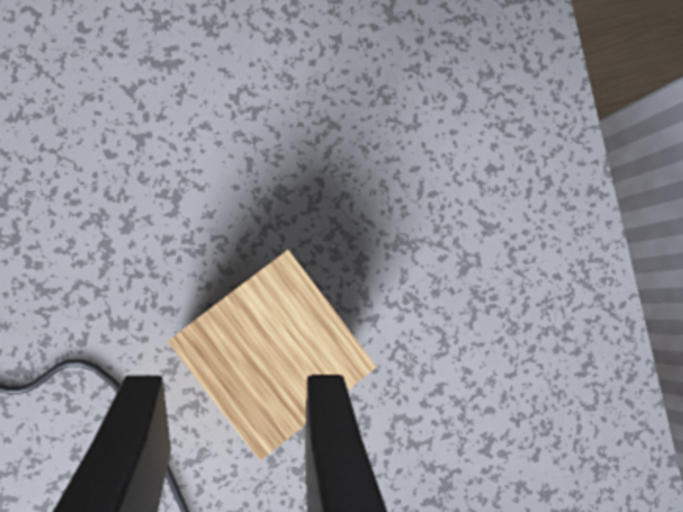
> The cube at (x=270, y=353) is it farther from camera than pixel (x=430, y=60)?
nope
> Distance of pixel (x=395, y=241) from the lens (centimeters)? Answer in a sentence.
The depth of pixel (x=395, y=241) is 29.1 centimeters.
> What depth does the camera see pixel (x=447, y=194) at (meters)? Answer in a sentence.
From the viewpoint of this photo, pixel (x=447, y=194) is 0.298 meters away.
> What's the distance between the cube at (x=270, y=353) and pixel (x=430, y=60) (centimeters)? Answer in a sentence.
Going straight from the cube at (x=270, y=353) to pixel (x=430, y=60) covers 16.7 centimeters.
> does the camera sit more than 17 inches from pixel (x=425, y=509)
nope
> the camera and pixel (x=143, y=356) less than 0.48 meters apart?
yep
